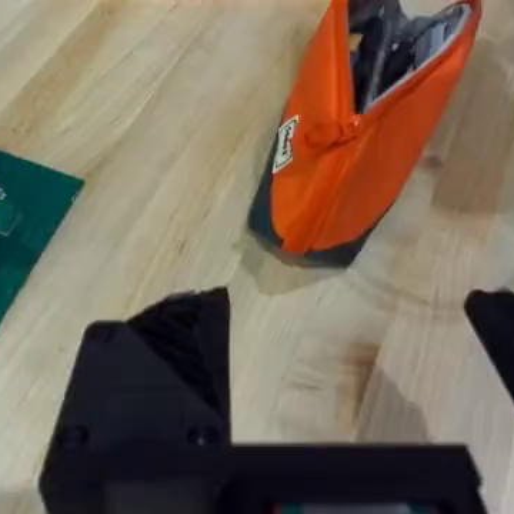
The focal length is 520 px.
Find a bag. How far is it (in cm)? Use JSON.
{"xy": [351, 157], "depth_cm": 28.8}
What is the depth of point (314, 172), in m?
0.299
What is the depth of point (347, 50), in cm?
30.3
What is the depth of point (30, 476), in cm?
28.5
